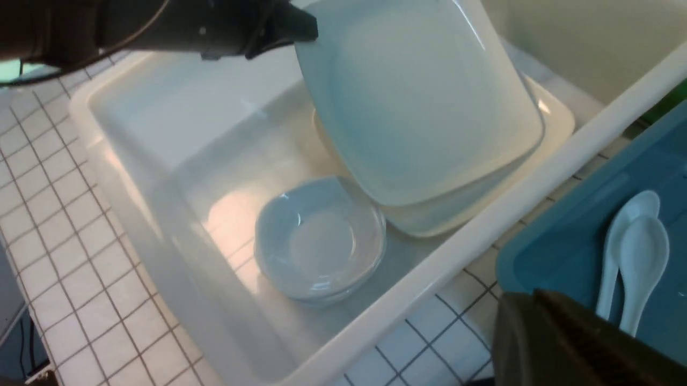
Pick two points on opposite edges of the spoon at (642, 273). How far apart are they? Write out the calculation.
Real size ≈ 9.9 cm
Edges: (638, 323), (647, 216)
Size in pixels = sqrt((647 - 638)^2 + (323 - 216)^2) = 107 px
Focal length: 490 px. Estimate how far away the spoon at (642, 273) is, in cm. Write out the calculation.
Distance from the camera = focal length * real size / size in pixels = 490 * 9.9 / 107 = 45.3 cm
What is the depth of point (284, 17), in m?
0.406
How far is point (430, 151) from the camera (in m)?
0.532
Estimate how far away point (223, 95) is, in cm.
60.5
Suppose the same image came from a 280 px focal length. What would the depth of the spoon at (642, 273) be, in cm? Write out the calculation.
Distance from the camera = focal length * real size / size in pixels = 280 * 9.9 / 107 = 25.9 cm
